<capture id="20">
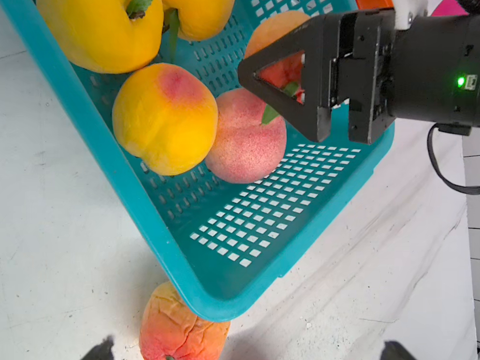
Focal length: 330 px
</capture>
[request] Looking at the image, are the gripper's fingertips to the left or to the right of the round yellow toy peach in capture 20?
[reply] Right
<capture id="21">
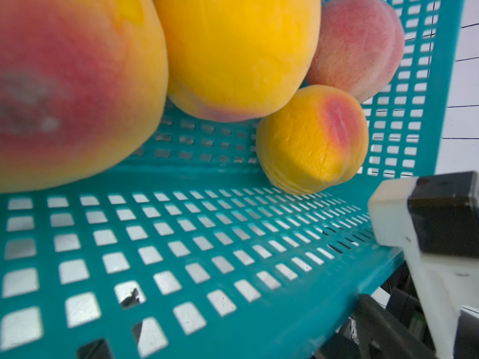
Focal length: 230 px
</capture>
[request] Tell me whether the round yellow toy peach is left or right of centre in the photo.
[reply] Right
